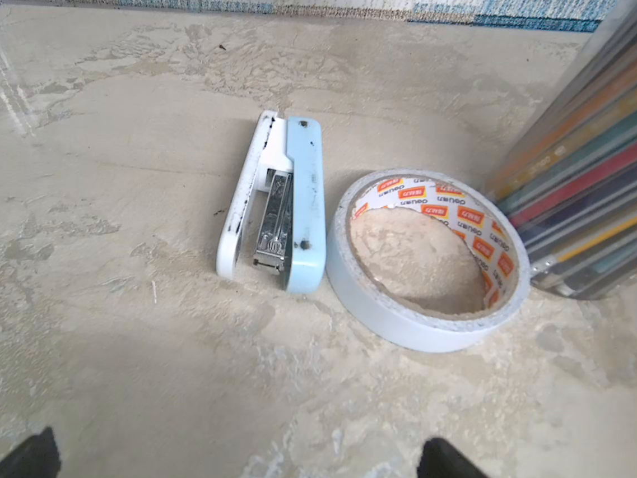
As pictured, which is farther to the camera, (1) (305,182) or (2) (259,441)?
(1) (305,182)

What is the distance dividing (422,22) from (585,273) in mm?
284

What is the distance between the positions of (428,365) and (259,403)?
0.260 ft

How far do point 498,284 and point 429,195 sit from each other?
55 mm

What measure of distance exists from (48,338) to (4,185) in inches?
4.08

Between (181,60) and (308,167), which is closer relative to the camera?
(308,167)

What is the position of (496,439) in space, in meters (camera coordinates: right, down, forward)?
(0.071, 0.078, 0.173)

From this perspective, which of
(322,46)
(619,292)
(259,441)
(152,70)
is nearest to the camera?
(259,441)

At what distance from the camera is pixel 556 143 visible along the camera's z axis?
197 millimetres

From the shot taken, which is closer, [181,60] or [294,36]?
[181,60]

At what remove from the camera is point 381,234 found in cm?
22.2

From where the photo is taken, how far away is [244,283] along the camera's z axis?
0.612 ft

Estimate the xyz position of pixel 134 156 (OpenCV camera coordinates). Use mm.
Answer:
(-117, -49, 221)

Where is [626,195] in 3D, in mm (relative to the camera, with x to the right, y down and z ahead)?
(119, -16, 179)

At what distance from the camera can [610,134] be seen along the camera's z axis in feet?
0.581

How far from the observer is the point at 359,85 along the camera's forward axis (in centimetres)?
30.2

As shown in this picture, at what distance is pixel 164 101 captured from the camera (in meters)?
0.256

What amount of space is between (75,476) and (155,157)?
165 millimetres

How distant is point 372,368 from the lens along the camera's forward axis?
177 mm

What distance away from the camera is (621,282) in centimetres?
20.9

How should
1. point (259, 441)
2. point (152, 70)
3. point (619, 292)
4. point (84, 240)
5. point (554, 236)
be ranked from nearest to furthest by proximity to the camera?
point (259, 441), point (84, 240), point (554, 236), point (619, 292), point (152, 70)

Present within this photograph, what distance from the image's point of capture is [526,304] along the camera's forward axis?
214 millimetres

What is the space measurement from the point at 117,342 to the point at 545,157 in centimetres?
21.5
